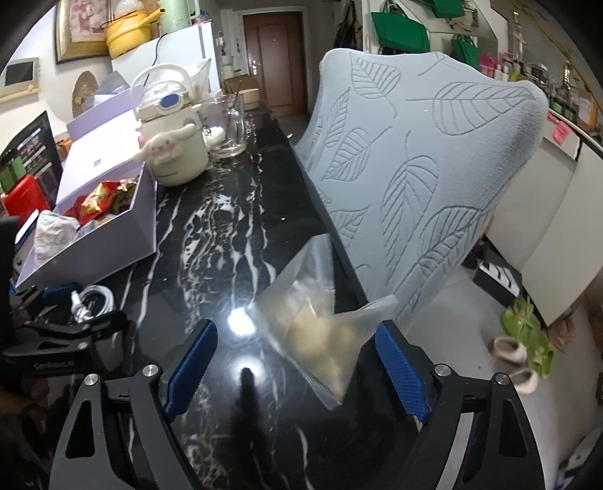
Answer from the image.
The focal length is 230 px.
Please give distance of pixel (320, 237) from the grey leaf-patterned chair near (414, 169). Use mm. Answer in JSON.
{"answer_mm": 158}
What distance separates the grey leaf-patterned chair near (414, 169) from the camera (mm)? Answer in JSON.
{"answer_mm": 249}
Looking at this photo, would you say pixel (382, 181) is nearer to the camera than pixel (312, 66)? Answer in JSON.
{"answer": true}
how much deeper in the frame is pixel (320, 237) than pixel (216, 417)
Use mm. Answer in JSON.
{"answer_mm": 105}
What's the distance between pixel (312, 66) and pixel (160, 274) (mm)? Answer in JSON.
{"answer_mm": 3816}
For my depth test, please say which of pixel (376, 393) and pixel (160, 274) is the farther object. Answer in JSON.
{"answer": "pixel (160, 274)"}
